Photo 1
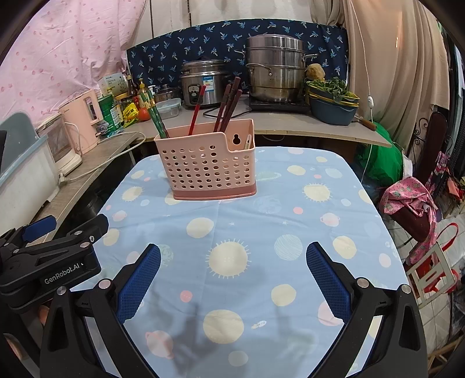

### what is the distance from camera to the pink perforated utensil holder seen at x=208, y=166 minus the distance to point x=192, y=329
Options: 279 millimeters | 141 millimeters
141 millimeters

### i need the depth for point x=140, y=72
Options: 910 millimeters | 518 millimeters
910 millimeters

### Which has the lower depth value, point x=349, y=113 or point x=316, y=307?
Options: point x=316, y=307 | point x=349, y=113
point x=316, y=307

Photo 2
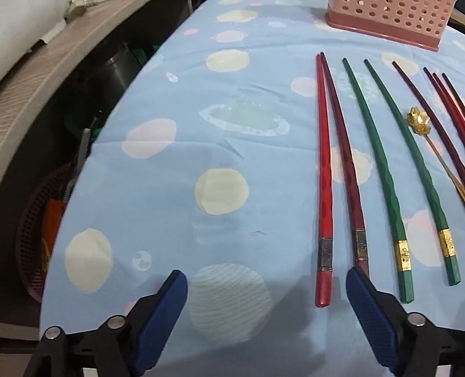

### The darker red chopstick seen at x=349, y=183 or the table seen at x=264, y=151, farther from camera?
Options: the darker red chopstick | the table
the table

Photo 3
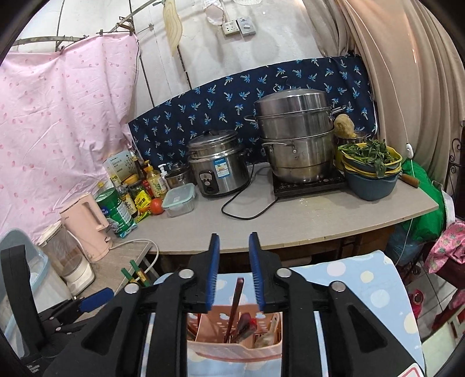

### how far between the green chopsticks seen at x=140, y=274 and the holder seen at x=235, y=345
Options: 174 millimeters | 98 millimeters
174 millimeters

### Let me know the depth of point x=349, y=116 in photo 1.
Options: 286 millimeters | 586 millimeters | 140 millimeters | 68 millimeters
586 millimeters

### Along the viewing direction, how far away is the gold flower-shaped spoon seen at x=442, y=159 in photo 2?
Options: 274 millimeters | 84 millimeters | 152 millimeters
152 millimeters

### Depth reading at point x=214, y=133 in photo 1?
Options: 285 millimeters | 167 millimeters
285 millimeters

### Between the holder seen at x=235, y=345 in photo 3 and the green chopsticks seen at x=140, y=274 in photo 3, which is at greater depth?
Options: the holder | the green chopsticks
the green chopsticks

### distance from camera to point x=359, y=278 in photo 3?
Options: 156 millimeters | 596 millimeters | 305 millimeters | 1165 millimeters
305 millimeters

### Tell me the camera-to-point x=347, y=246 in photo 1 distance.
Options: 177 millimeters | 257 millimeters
257 millimeters

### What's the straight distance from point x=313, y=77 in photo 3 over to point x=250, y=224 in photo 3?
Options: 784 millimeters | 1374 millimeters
784 millimeters

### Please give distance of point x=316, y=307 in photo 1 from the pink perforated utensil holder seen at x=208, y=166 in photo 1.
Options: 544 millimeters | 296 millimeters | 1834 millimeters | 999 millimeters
296 millimeters

